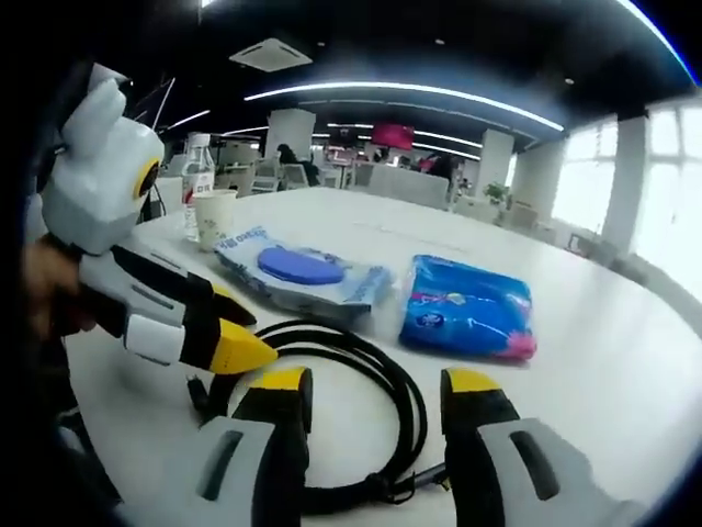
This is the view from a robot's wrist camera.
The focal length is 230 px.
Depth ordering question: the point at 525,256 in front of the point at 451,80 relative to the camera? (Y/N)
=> Y
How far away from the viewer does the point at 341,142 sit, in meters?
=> 3.57 m
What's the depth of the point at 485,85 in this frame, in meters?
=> 2.44 m
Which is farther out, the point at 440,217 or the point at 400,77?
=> The point at 400,77
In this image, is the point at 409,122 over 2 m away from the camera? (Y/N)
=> Y
